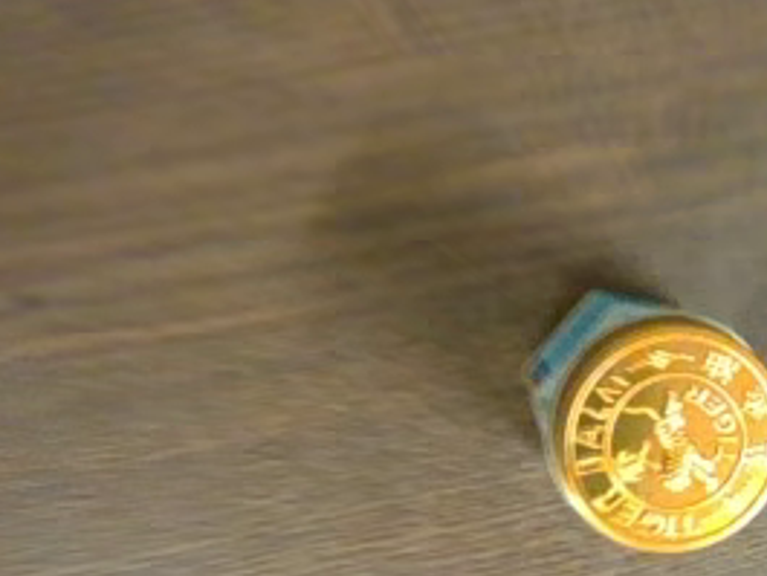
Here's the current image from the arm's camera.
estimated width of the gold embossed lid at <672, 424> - 1.5 in
